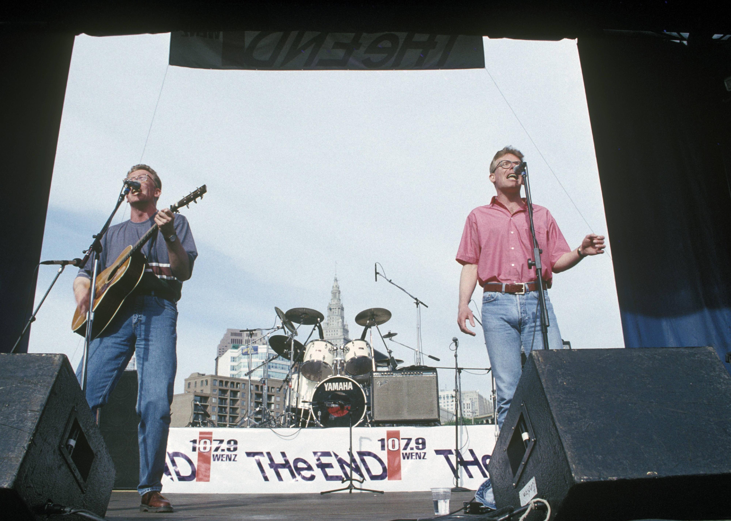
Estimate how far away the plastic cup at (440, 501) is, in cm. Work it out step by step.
Opposite edges: (440, 487), (440, 515)
Real size parallel to the image plane ≈ 12.9 cm
Apparent size = 515 - 487 = 28 px
Focal length ≈ 540 px
Distance from the camera = focal length · real size / apparent size = 540 · 12.9 / 28 = 248.8 cm
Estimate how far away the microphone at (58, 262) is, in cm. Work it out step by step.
Opposite edges: (39, 262), (79, 262)
Real size parallel to the image plane ≈ 21.5 cm
Apparent size = 79 - 39 = 40 px
Distance from the camera = focal length · real size / apparent size = 540 · 21.5 / 40 = 290.2 cm
